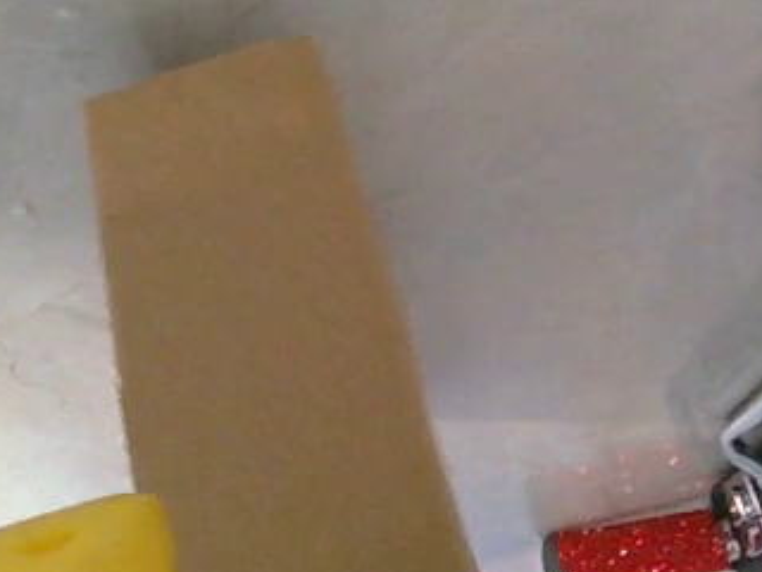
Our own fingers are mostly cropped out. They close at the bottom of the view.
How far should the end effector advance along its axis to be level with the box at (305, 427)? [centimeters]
approx. 3.3 cm
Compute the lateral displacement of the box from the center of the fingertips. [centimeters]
left 2.3 cm
